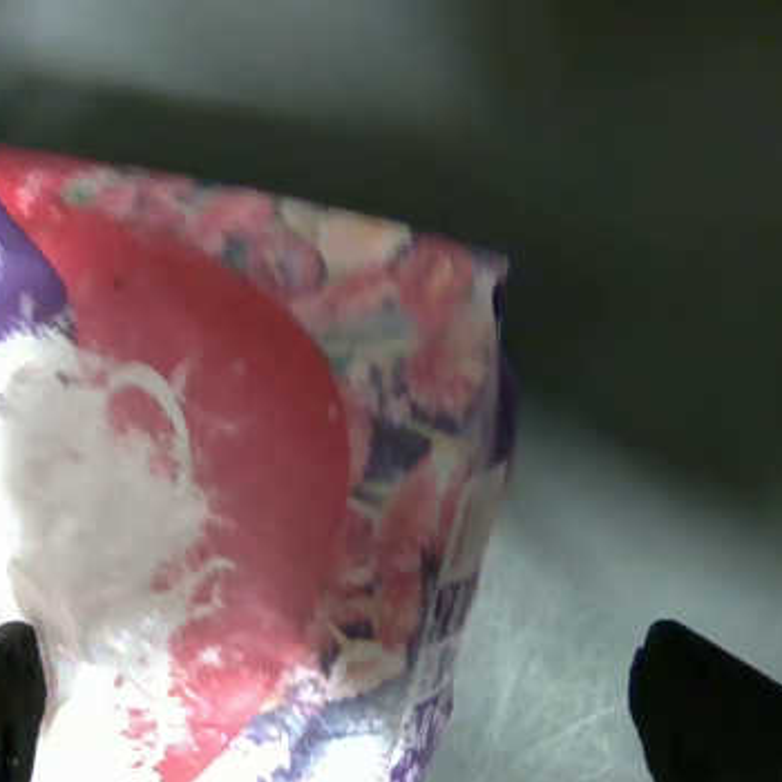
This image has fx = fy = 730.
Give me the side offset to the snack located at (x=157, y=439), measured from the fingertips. 2.5 centimetres to the left
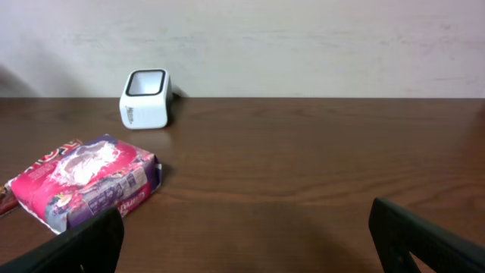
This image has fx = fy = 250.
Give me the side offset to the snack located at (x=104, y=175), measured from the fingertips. 15.8 centimetres to the left
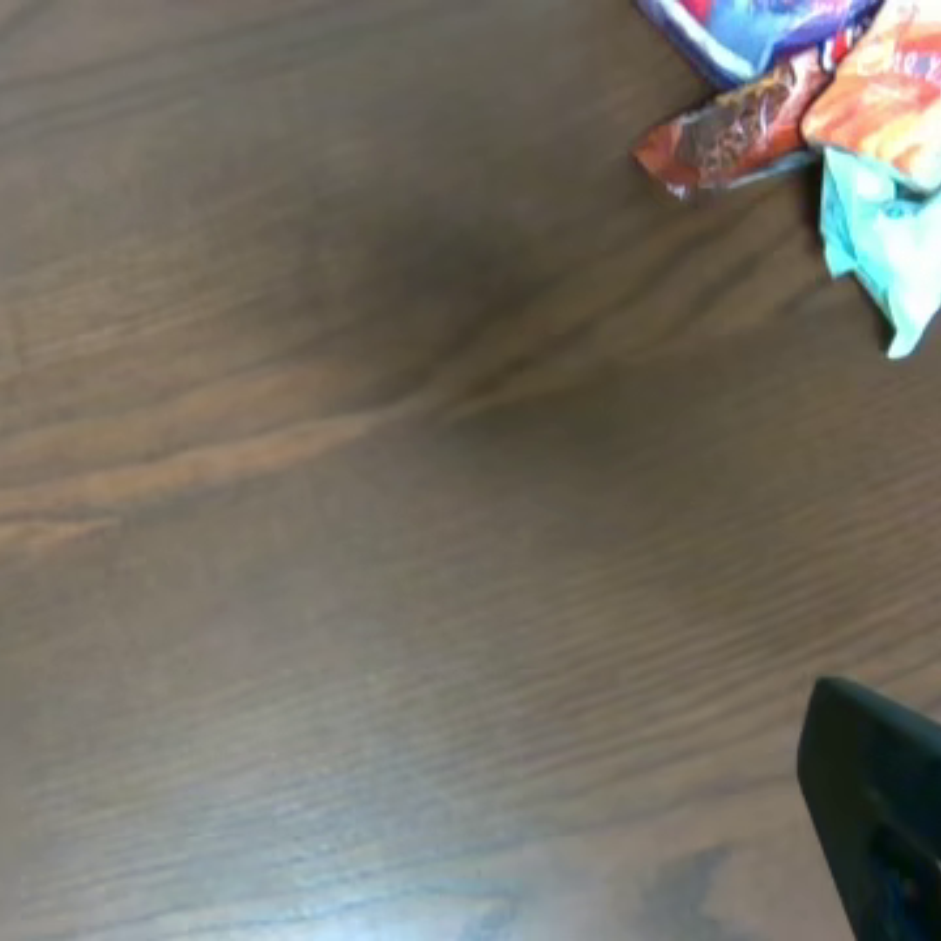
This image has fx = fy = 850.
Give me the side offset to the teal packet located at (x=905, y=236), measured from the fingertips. 20.2 centimetres to the right
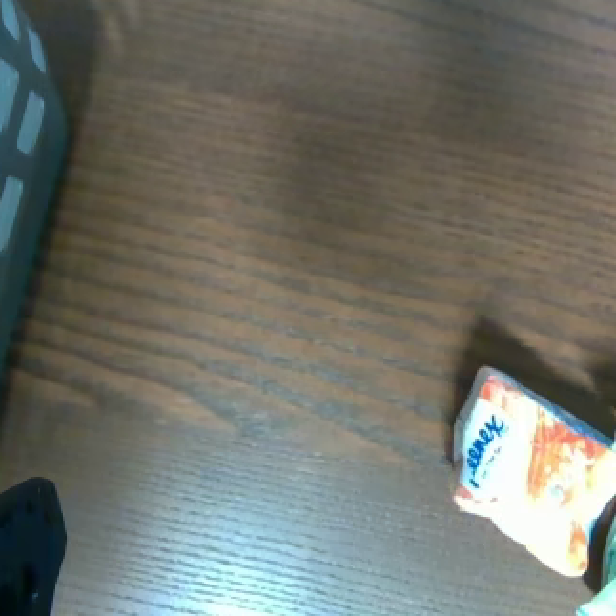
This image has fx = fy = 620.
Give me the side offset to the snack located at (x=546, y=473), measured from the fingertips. 6.6 centimetres to the right
